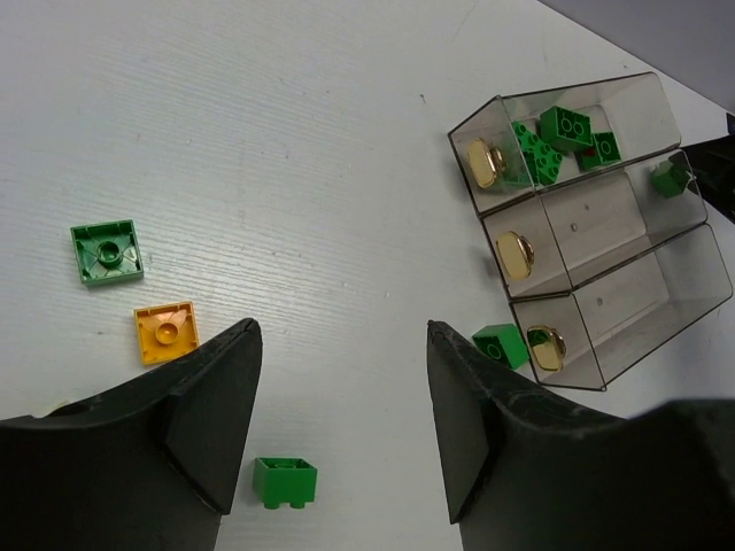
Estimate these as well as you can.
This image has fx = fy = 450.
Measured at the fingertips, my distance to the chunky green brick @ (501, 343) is 22.9 cm.
